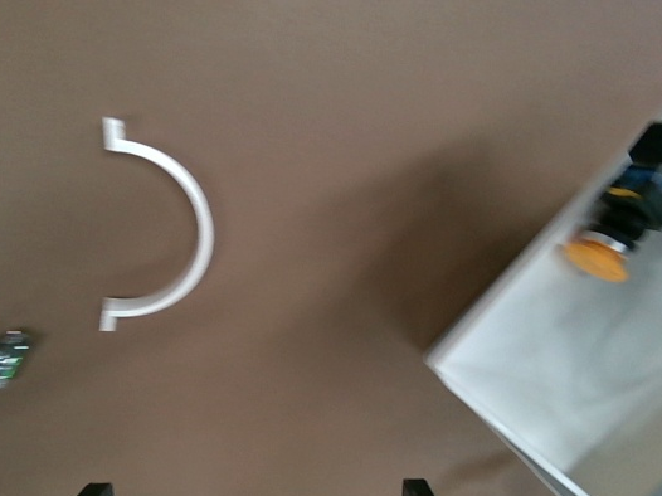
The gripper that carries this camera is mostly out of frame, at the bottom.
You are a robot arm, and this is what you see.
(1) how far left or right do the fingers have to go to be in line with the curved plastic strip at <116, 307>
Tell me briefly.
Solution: Should be 16.0 cm left.
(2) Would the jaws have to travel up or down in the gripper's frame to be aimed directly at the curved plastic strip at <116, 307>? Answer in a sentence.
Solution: The gripper should go up.
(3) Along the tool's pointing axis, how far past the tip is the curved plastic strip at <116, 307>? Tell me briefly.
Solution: About 30.9 cm, forward only.
